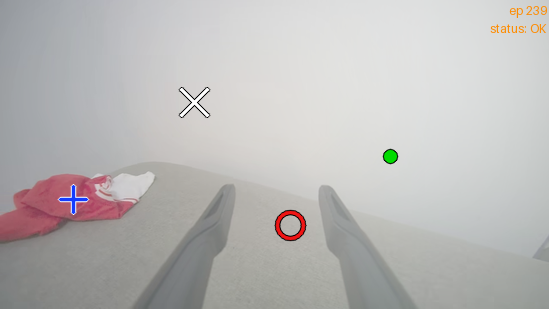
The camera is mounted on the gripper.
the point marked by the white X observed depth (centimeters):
61.0
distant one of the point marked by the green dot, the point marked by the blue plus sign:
point marked by the green dot
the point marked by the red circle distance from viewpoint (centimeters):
34.2
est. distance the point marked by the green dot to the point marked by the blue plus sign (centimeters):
59.8
